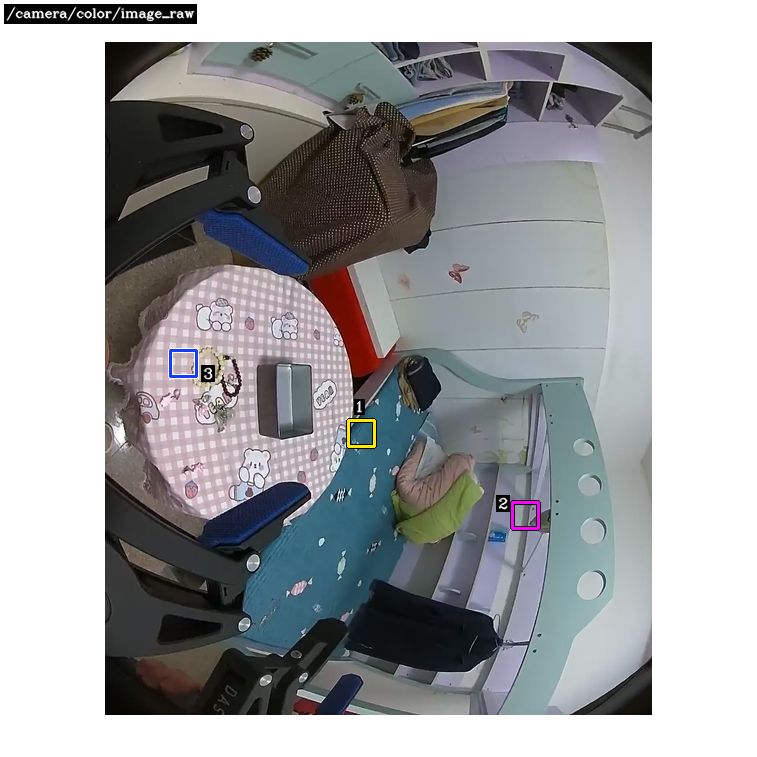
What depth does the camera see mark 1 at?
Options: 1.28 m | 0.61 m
1.28 m
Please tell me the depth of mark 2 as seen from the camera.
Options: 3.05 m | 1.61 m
1.61 m
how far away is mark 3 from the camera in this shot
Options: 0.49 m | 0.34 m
0.34 m
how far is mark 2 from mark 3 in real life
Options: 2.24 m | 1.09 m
2.24 m
